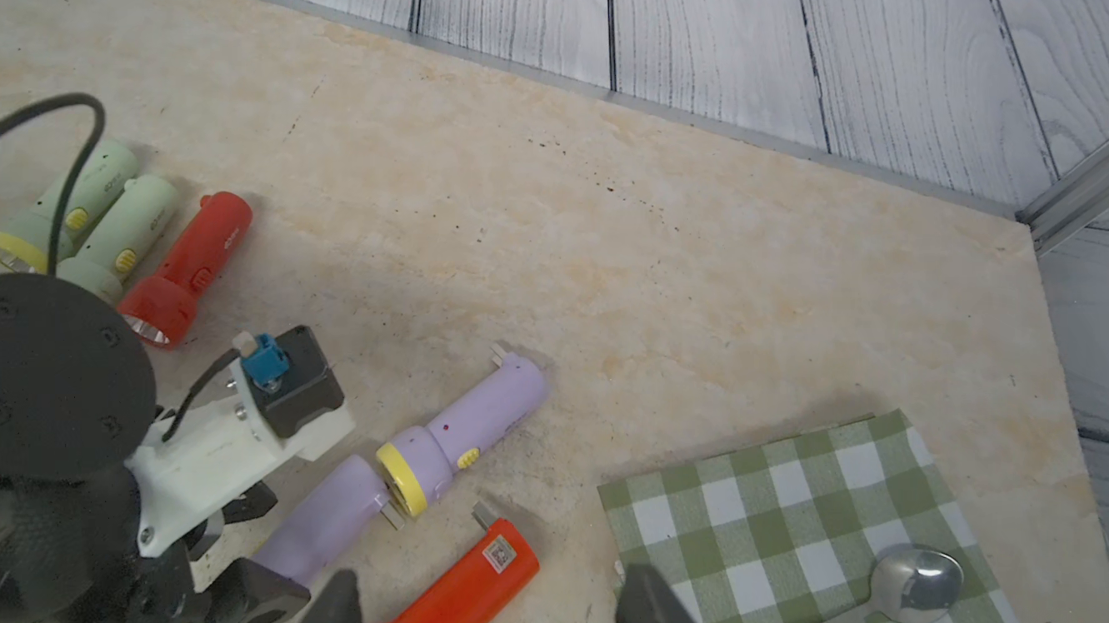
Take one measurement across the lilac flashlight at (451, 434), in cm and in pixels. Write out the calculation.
Real span: about 11.7 cm
Opposite edges: (391, 489), (532, 363)
Span in pixels = sqrt((532 - 391)^2 + (489 - 363)^2) = 189 px
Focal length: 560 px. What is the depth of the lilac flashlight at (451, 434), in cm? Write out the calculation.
Depth = focal length * real span / span in pixels = 560 * 11.7 / 189 = 34.7 cm
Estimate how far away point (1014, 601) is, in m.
0.348
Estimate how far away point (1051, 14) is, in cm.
42.3
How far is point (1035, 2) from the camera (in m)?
0.422
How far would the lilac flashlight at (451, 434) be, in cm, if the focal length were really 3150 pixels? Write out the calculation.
Depth = focal length * real span / span in pixels = 3150 * 11.7 / 189 = 195.0 cm
